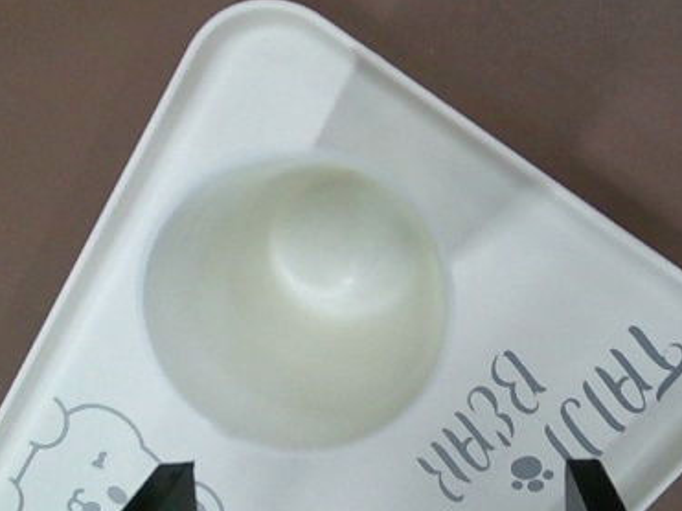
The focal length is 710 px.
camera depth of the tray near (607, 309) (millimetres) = 234
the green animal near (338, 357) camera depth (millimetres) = Not found.
